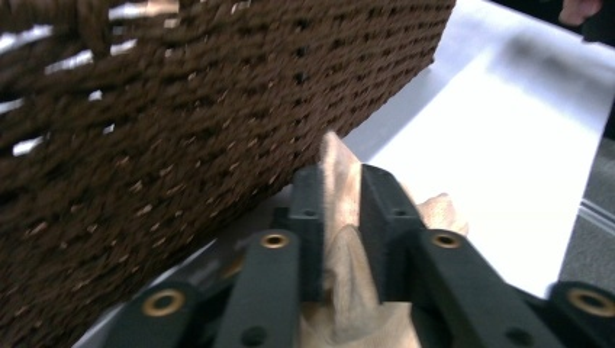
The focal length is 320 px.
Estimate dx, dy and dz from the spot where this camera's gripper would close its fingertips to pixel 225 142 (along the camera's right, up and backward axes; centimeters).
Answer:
(-4.2, 2.0, -1.2)

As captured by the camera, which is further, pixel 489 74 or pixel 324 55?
pixel 489 74

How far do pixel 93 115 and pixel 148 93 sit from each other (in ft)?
0.048

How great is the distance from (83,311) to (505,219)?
0.726ft

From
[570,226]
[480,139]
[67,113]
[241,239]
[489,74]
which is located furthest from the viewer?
[489,74]

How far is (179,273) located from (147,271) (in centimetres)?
1.9

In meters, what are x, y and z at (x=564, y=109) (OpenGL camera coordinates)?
(0.227, 0.057, -0.275)

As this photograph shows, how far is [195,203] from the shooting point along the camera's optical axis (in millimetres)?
132

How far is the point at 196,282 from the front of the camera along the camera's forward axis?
14.9cm

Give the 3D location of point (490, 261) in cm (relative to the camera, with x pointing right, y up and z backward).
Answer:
(10.2, -4.9, -17.4)

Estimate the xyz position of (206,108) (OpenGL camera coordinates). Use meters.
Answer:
(-0.034, 0.022, -0.106)

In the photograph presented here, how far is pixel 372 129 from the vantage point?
23.3 cm

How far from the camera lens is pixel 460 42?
1.091 ft

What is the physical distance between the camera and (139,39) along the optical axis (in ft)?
0.251

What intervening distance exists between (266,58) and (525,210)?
0.188m

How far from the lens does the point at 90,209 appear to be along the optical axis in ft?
0.308

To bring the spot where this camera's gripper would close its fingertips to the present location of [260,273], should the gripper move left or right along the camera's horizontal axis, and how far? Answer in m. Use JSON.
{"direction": "left", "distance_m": 0.019}

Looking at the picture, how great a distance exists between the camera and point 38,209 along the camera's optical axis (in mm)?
81

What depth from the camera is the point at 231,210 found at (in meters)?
0.159

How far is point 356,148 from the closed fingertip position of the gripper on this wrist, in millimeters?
111

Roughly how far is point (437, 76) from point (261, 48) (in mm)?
226

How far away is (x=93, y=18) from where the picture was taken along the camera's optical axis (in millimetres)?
66

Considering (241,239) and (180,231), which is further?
(241,239)

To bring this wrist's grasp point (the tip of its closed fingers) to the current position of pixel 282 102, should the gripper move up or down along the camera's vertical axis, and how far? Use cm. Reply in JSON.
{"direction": "up", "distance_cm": 3.9}

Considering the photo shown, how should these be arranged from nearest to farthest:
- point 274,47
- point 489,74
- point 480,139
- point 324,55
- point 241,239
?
1. point 274,47
2. point 324,55
3. point 241,239
4. point 480,139
5. point 489,74

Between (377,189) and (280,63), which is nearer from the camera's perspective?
(377,189)

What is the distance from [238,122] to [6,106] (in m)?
0.070
